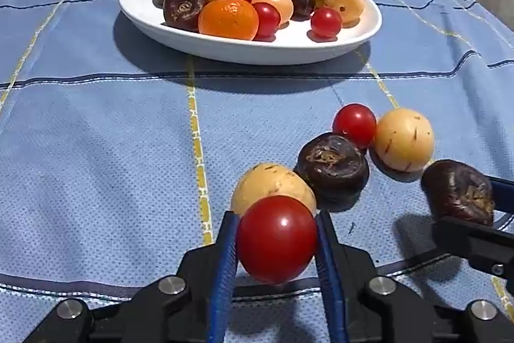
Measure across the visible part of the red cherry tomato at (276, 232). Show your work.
True size ≈ 3.0 cm
Edge pixels: (276, 195), (276, 284)
Size in pixels = 284 − 195 = 89 px
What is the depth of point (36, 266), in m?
0.13
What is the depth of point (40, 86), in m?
0.22
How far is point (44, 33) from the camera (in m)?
0.27
